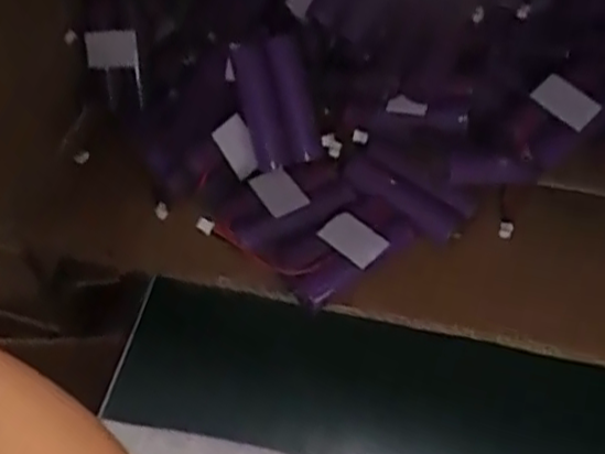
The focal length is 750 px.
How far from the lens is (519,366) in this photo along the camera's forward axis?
357 millimetres

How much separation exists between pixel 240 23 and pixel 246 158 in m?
0.073

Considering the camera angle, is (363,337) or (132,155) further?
(132,155)

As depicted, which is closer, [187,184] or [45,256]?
[187,184]

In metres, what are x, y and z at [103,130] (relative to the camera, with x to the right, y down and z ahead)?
(-0.113, -0.055, 0.424)

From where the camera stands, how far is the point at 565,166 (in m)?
0.392

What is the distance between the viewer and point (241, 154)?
39.1 centimetres

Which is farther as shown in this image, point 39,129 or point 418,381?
point 39,129

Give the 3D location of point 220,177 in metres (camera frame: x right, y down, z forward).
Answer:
(-0.042, -0.025, 0.390)

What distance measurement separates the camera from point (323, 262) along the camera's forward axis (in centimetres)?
35.4

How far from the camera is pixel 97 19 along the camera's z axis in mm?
426

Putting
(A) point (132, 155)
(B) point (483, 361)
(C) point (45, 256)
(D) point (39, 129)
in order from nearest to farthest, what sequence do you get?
(B) point (483, 361) → (A) point (132, 155) → (D) point (39, 129) → (C) point (45, 256)

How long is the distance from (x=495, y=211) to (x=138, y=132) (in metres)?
0.198

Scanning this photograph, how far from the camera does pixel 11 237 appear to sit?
0.798 meters

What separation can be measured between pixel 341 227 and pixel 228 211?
0.189 feet

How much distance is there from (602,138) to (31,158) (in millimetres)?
350

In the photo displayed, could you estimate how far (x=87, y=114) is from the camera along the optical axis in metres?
0.430

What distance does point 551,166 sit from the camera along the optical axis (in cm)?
38.6

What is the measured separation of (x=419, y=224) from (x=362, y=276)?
0.043m

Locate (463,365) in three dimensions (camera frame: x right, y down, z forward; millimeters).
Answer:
(76, 66, 362)

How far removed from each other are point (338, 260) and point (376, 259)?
1.8cm

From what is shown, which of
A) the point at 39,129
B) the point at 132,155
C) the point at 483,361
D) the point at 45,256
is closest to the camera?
the point at 483,361

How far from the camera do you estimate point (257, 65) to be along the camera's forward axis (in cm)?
38.8
